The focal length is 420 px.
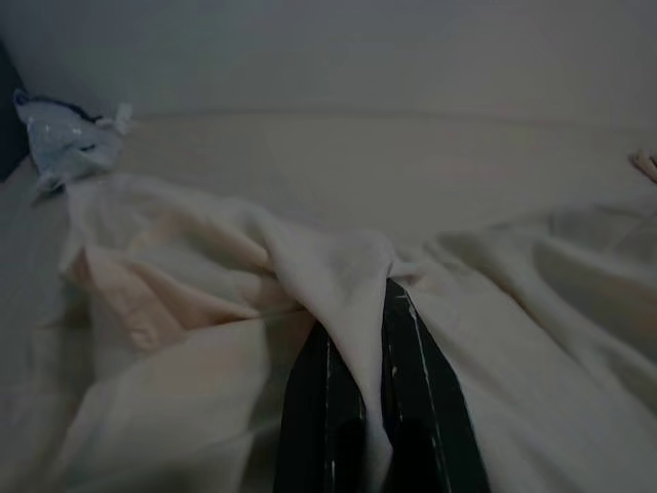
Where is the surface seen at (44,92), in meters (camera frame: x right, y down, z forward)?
(-0.587, -0.312, 0.845)

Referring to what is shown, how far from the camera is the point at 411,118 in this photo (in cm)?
95.8

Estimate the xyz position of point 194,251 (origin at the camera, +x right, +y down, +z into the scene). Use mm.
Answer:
(-45, 2, 136)

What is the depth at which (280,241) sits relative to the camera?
0.113 meters

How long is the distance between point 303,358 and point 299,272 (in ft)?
0.078

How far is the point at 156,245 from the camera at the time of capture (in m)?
0.141

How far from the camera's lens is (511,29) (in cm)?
86.4

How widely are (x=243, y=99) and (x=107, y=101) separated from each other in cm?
28.5

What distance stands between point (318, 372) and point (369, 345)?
1.0cm

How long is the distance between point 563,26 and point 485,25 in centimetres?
16.8

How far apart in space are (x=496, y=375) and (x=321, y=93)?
89.5 centimetres

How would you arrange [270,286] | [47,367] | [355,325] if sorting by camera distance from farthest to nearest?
[47,367], [270,286], [355,325]

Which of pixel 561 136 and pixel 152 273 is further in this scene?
pixel 561 136

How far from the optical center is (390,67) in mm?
896

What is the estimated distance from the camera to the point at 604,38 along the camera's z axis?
0.892 metres

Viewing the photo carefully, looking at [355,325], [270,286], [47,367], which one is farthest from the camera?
[47,367]

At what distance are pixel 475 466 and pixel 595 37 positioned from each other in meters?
1.101

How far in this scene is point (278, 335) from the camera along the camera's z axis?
0.111 meters

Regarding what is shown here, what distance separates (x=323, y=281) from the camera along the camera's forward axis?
9.3 cm

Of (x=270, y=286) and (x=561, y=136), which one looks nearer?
(x=270, y=286)

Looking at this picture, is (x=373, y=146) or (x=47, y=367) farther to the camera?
(x=373, y=146)

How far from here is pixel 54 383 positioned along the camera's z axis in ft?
1.487

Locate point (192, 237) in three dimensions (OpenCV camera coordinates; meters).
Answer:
(-0.047, -0.003, 0.139)
